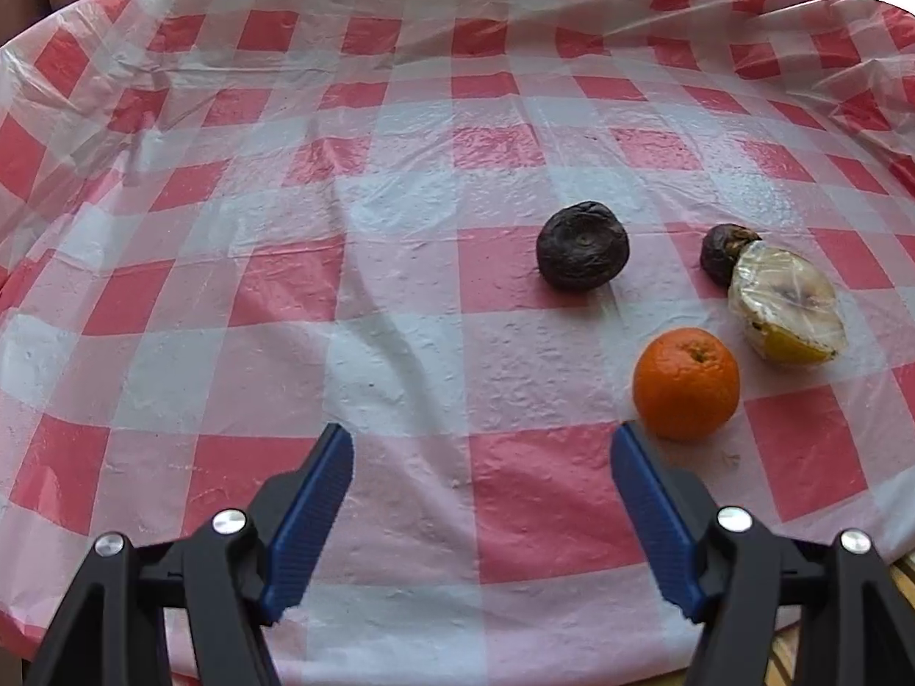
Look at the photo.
I need to know whether the dark fruit @ (580,249) is narrow enough for fingers that open to 7.3 cm. Is it? Write 1 for yes and 0 for no.
1

Answer up or down. In the frame, which way is the orange @ (687,375) from the glossy red-and-white checked plastic cloth @ (266,183)?
Down.

What horizontal direction, left or right, takes the orange @ (687,375) to the glossy red-and-white checked plastic cloth @ (266,183) in this picture?
Left.

Would a person carrying the glossy red-and-white checked plastic cloth @ (266,183) over to the dark fruit @ (580,249) have to move it toward the right or the left side of the photo?
Right.

